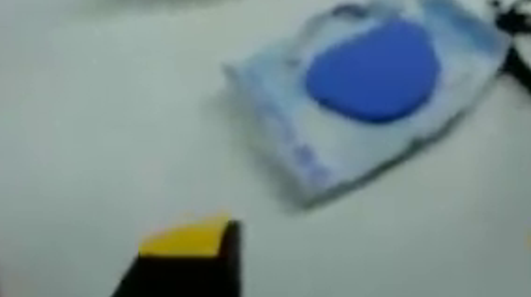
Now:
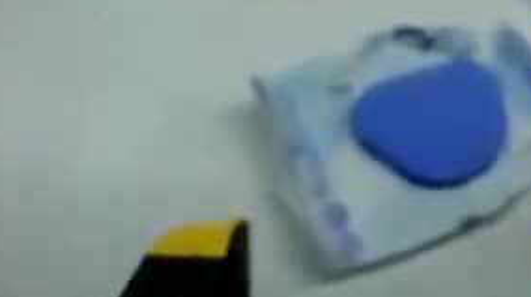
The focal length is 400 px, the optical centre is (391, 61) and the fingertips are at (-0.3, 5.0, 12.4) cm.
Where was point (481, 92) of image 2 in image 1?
[412, 42]
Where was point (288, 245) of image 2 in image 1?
[269, 186]
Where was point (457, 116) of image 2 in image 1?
[393, 64]
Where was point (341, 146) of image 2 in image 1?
[300, 103]
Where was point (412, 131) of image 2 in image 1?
[357, 84]
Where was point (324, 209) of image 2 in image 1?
[293, 151]
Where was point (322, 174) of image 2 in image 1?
[288, 126]
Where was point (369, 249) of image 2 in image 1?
[335, 176]
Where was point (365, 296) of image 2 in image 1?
[337, 216]
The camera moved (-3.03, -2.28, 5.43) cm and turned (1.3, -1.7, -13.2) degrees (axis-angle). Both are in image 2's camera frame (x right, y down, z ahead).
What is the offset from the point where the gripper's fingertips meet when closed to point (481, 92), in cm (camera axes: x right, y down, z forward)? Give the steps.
In image 1: (412, 42)
Lens distortion: small
Without the rotation = (412, 42) rotated by (-1.3, 1.7, 13.2) degrees = (427, 58)
Shift in x = 427 - 481 = -54 px
Pixels from centre = 427 - 391 = 36 px
Depth = (focal length * move right - pixels from centre * move ahead) / shift = (400 * (-3.03) - 36 * 5.43) / (-54) = (-1212 - 195.48) / (-54) = -1407.48 / (-54) = 26.1 cm
Right of the camera = (x - centre x) * depth / focal length = (481 - 391) * 26.1 / 400 = 5.9 cm
Down from the camera = (y - centre y) * depth / focal length = (92 - 61) * 26.1 / 400 = 2.0 cm
Offset = (right, down, depth) - fingertips = (5.9, 2.0, 26.1) - (-0.3, 5.0, 12.4) = (6.2, -3.0, 13.7) cm
Would the fingertips close on that exact spot? no
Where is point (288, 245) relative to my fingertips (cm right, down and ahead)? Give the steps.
In image 1: (269, 186)
Lens distortion: too large to triangulate
Depth by eye ~ 16.0 cm
Right of the camera ~ -4.6 cm
Down from the camera ~ 8.2 cm
Offset = (right, down, depth) - fingertips = (-4.6, 8.2, 16.0) - (-0.3, 5.0, 12.4) = (-4.3, 3.2, 3.6) cm
Would the fingertips close on that exact spot? no
